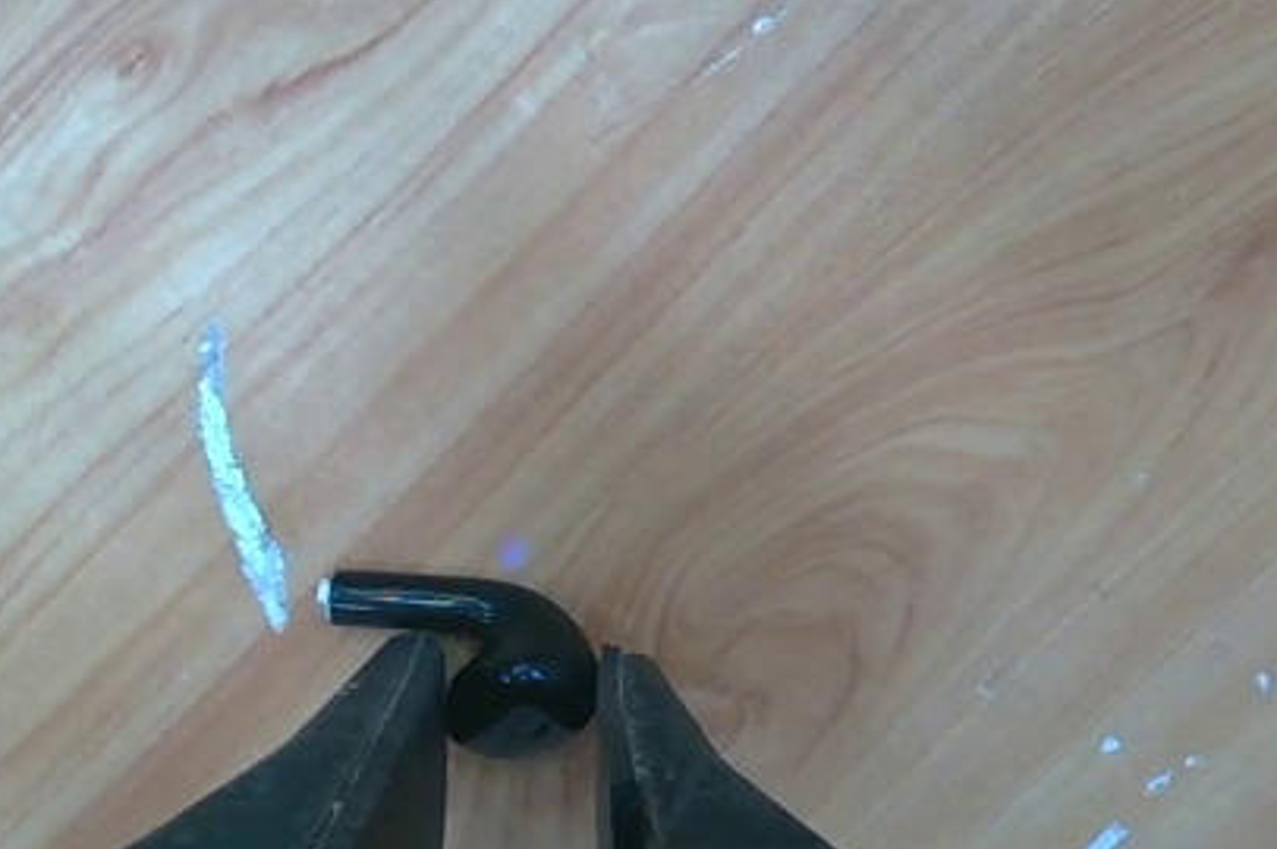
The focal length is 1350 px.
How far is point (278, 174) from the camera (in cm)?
14.0
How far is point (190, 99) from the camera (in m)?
0.139
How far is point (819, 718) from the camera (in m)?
0.153
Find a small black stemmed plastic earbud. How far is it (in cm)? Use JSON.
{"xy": [523, 683], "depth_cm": 14.6}
